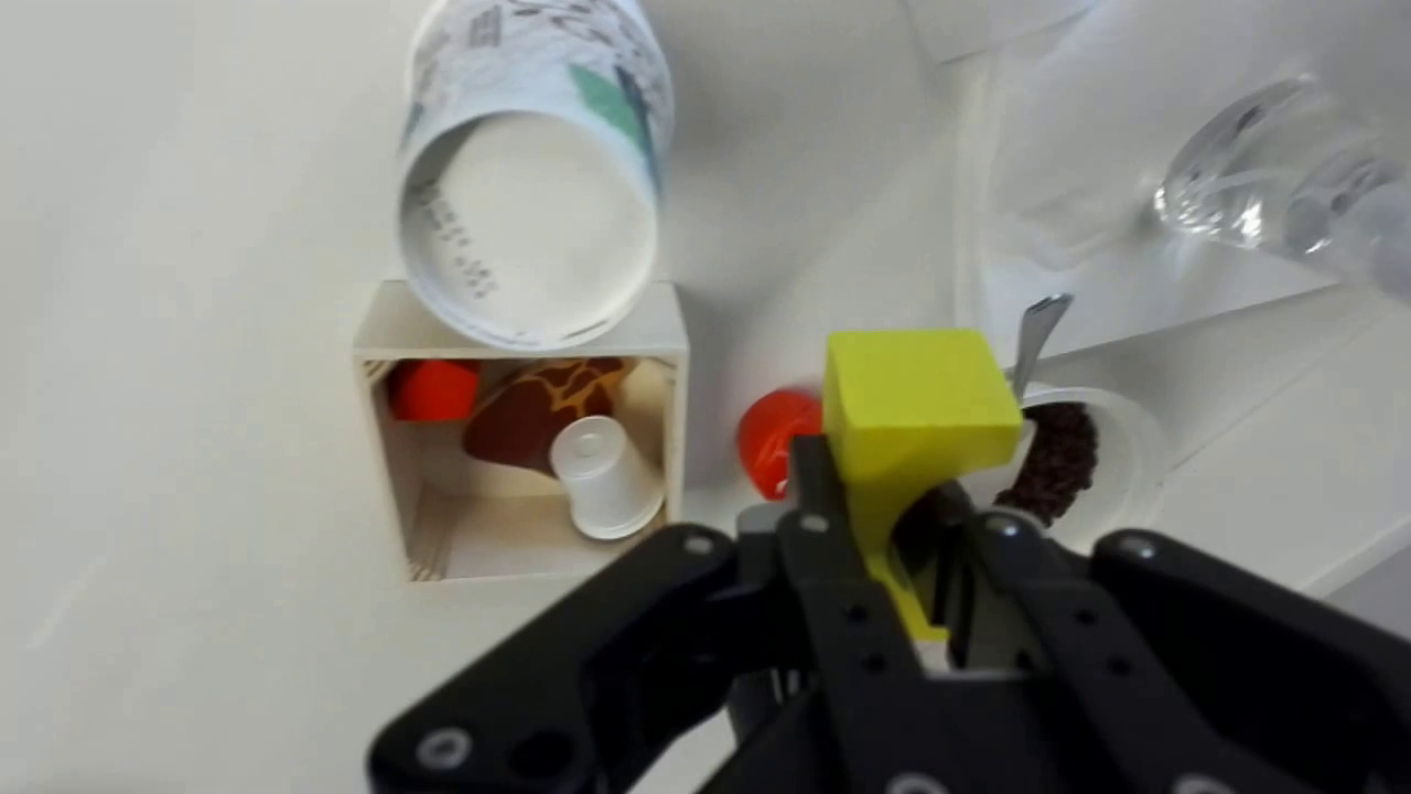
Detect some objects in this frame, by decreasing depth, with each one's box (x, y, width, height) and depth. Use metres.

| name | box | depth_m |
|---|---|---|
| white bowl | [961, 384, 209, 170] | 0.437 |
| white wooden box | [353, 281, 336, 300] | 0.417 |
| red plastic object | [737, 390, 85, 111] | 0.400 |
| small white plastic cup | [550, 416, 115, 124] | 0.382 |
| white paper sheet | [957, 0, 454, 354] | 0.356 |
| red plastic object | [388, 360, 90, 62] | 0.347 |
| clear drinking glass | [1154, 76, 257, 225] | 0.340 |
| metal spoon | [1012, 292, 62, 112] | 0.314 |
| white paper cup | [399, 0, 276, 352] | 0.179 |

